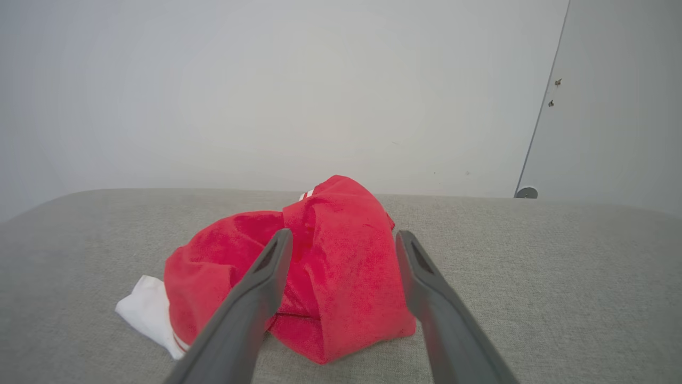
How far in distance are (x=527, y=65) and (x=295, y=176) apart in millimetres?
494

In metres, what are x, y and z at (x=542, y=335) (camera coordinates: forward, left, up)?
(0.179, -0.142, -0.087)

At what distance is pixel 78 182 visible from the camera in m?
0.74

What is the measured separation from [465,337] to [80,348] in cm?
28.1

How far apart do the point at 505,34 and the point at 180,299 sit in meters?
0.58

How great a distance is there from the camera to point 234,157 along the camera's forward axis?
62.0 centimetres

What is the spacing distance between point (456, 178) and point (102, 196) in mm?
726

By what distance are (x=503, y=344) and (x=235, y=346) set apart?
18.5 centimetres

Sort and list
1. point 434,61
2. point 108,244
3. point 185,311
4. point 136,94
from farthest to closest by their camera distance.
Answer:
1. point 136,94
2. point 434,61
3. point 108,244
4. point 185,311

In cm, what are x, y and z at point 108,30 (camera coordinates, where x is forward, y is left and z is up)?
(52.2, 48.8, 37.9)

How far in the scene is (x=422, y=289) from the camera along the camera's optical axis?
3.19 inches

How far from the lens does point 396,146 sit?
0.54 meters

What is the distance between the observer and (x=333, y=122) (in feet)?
1.78

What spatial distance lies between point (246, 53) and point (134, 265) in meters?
0.44

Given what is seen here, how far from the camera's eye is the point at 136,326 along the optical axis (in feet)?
0.66

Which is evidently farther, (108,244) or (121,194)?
(121,194)

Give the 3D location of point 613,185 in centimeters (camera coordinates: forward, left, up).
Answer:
(53.4, -57.8, 5.6)

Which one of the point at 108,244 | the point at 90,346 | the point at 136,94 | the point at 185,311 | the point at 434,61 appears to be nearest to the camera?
the point at 185,311

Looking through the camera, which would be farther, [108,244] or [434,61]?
[434,61]

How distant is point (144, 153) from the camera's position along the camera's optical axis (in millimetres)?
660

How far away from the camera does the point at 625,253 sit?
24.9 cm

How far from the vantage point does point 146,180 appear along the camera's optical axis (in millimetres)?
700
